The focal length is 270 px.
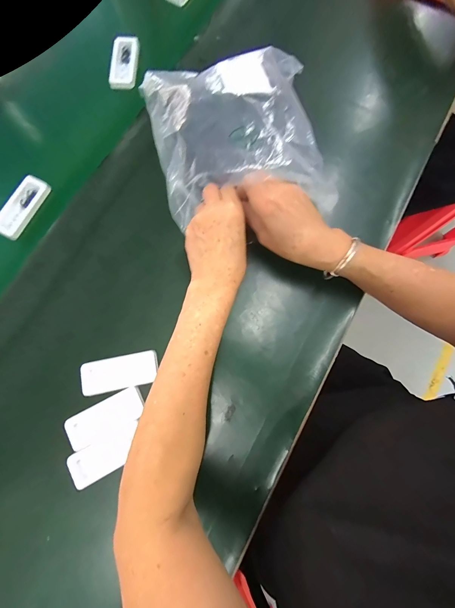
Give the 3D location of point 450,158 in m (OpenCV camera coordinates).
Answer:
(0.499, -0.326, 0.603)

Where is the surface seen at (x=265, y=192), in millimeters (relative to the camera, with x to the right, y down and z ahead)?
(40, -117, 284)

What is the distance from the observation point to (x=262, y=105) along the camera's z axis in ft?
0.98

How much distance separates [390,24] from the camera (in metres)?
0.41

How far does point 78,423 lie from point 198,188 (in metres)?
0.31

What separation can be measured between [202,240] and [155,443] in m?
0.20

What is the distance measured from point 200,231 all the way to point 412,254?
104.4 centimetres

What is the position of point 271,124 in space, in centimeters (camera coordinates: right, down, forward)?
(4.9, -19.6, 29.6)

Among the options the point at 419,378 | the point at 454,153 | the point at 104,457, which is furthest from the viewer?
the point at 419,378

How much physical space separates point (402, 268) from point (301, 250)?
0.370 feet

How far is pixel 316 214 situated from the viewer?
1.000 ft

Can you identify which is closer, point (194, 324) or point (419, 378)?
point (194, 324)

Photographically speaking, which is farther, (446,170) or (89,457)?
(446,170)

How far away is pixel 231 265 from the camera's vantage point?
28.3 cm

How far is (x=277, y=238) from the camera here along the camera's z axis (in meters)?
0.30

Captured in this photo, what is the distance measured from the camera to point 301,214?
0.949 feet

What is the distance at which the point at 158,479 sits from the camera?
212 mm

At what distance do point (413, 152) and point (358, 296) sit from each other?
0.23 metres

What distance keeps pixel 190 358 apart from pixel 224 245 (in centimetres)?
12.0

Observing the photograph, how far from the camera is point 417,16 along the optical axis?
42.0cm

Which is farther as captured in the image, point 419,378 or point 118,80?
point 419,378

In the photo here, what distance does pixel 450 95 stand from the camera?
41.1 cm

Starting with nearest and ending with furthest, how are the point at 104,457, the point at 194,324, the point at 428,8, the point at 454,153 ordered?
1. the point at 194,324
2. the point at 104,457
3. the point at 428,8
4. the point at 454,153
